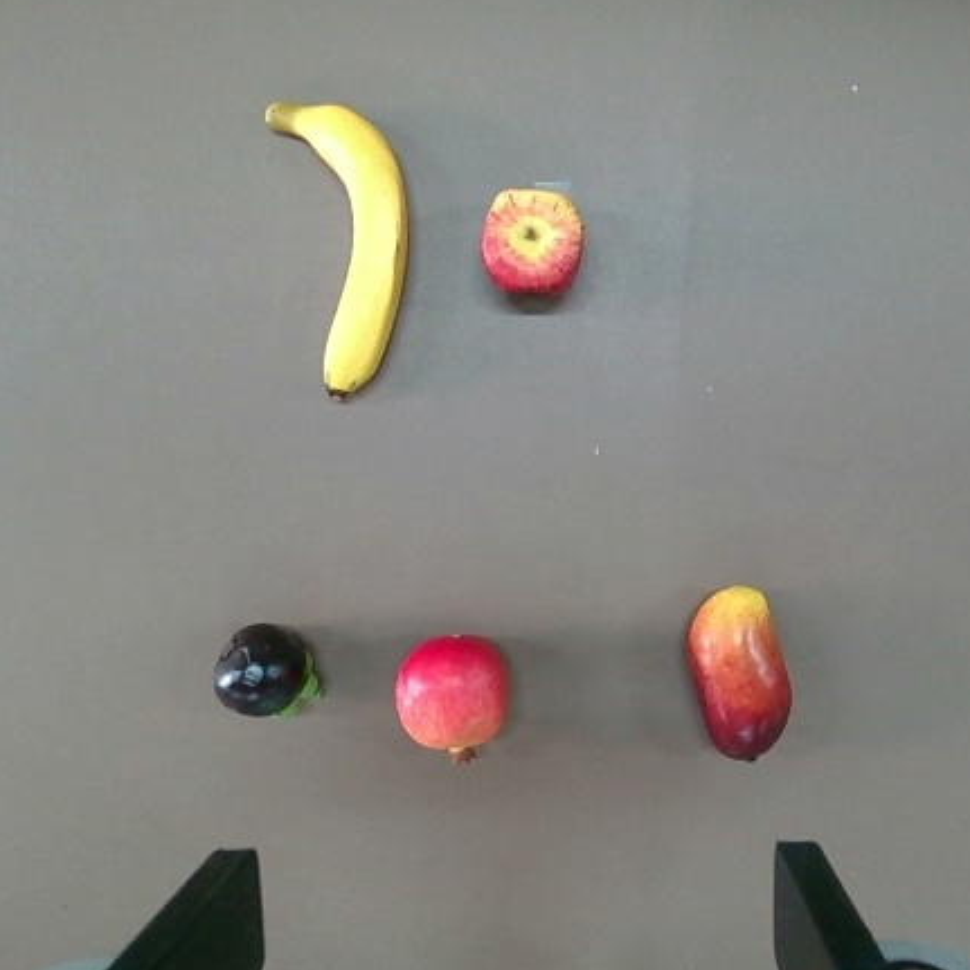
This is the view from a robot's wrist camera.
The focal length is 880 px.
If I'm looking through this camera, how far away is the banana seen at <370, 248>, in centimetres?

Approximately 55.3 cm.

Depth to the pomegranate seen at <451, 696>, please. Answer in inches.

Approximately 22.3 in.

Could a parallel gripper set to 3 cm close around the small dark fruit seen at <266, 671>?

no

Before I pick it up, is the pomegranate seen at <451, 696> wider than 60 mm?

yes

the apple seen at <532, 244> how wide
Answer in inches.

I'd say 2.5 in.

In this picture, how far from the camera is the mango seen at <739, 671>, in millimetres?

About 584 mm from the camera.

